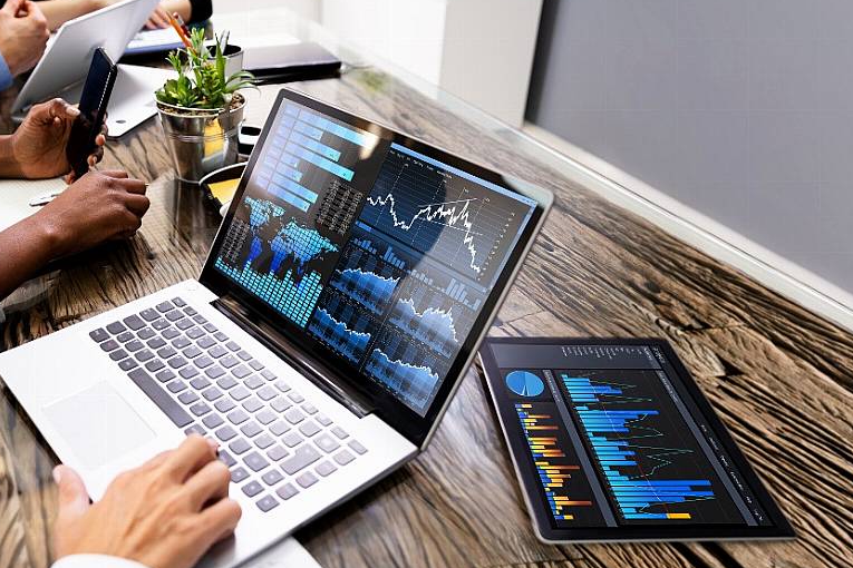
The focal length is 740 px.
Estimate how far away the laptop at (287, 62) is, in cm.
162.3
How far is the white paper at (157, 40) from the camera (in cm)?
172.8
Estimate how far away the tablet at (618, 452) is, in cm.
68.9
